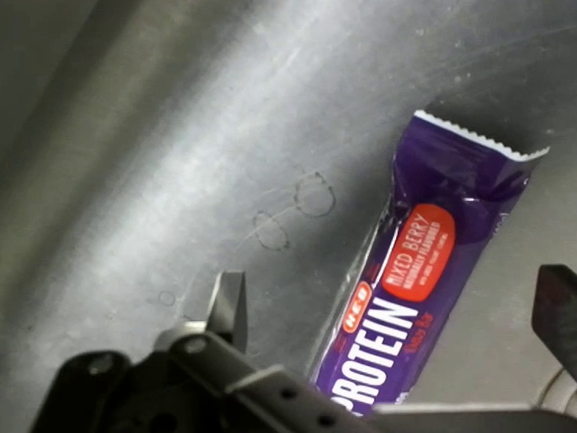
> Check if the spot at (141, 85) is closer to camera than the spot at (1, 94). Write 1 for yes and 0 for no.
0
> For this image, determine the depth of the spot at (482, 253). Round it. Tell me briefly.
19 centimetres, roughly.
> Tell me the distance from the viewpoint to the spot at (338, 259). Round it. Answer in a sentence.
The spot at (338, 259) sits about 21 centimetres away.
